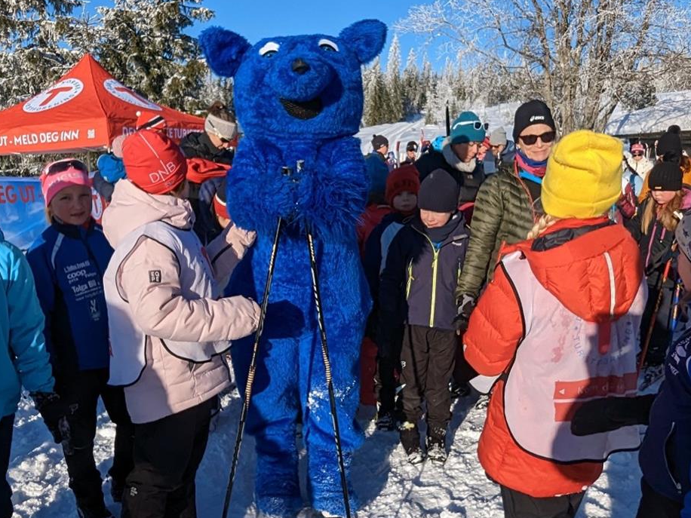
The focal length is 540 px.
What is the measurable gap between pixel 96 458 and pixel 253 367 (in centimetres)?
172

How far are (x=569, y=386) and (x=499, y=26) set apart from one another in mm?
12762

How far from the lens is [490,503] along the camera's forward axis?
10.1 feet

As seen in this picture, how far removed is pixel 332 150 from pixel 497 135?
4.94 metres

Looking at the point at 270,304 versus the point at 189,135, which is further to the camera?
the point at 189,135

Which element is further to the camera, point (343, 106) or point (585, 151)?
point (343, 106)

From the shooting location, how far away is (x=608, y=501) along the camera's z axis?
3.10 metres

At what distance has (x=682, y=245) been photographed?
166 centimetres

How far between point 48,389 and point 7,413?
0.57 ft

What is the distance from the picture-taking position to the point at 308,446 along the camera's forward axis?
115 inches

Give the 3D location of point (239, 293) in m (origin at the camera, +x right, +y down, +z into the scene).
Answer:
(-0.57, 0.19, 2.90)

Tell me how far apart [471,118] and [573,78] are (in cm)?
795

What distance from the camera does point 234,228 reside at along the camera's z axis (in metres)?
2.86

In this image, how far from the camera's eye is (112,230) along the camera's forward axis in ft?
8.00

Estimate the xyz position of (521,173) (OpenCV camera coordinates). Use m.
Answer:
(1.05, -0.51, 3.29)

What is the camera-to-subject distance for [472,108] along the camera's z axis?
104 ft

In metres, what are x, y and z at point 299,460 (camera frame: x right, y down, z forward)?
(-0.30, 1.31, 3.52)

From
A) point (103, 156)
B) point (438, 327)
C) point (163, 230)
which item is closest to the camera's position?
point (163, 230)

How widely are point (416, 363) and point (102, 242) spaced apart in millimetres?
2093

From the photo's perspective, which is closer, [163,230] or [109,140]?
[163,230]

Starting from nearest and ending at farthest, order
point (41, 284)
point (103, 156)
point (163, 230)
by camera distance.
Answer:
point (163, 230) < point (41, 284) < point (103, 156)

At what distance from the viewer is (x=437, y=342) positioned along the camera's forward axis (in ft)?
11.8

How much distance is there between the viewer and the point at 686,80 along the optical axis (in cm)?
1283
